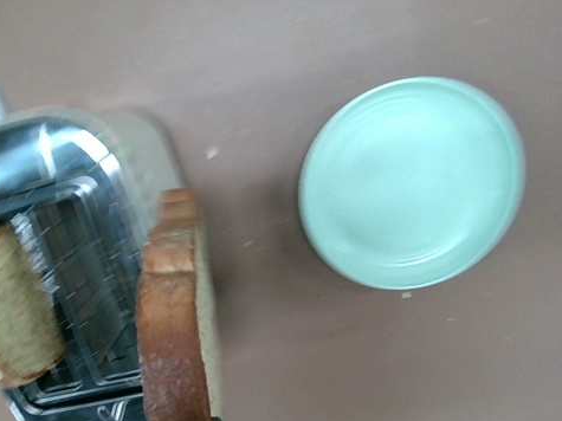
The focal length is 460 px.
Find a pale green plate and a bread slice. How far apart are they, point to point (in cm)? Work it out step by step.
Pale green plate: pixel (411, 180), depth: about 44.4 cm
Bread slice: pixel (1, 316), depth: about 30.7 cm
Difference in the image plane: about 35.4 cm
Depth difference = 44.4 - 30.7 = 13.7 cm
Total distance = sqrt(difference in the image plane^2 + depth difference^2) = sqrt(35.4^2 + 13.7^2) = 38.0 cm
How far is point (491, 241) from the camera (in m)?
0.441
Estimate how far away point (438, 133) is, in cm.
42.5
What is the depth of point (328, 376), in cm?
53.3
